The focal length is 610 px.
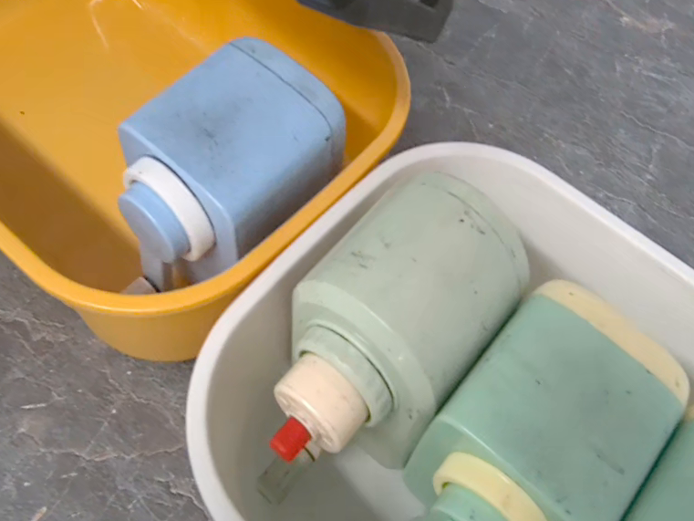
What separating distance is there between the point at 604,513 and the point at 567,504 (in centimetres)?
1.0

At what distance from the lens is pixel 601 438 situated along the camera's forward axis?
161mm

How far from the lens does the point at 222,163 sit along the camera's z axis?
0.197 metres

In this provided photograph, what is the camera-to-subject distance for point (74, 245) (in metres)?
0.265

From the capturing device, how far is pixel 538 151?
327mm

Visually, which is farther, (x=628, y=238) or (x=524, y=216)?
(x=524, y=216)

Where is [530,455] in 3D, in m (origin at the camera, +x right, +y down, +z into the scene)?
(0.048, 0.048, 0.157)

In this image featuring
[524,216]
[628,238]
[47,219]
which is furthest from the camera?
[47,219]

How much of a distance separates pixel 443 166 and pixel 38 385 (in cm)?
17.4

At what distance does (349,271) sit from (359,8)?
62mm

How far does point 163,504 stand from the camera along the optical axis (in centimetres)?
21.8

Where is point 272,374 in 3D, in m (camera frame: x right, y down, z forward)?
(-0.026, 0.037, 0.211)

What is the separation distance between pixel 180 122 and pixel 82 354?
0.332ft

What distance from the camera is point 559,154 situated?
32.7cm

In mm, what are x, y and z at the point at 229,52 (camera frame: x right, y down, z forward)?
(-41, -67, 222)

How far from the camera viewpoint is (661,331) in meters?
0.226

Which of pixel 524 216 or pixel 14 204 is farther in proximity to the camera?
pixel 14 204

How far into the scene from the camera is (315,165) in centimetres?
21.4

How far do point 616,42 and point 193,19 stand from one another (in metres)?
0.250

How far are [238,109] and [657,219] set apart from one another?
0.727 feet

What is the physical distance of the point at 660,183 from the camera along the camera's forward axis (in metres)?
0.324

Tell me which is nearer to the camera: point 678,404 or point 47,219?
point 678,404

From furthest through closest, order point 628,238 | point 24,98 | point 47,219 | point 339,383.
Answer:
point 24,98 > point 47,219 > point 628,238 > point 339,383
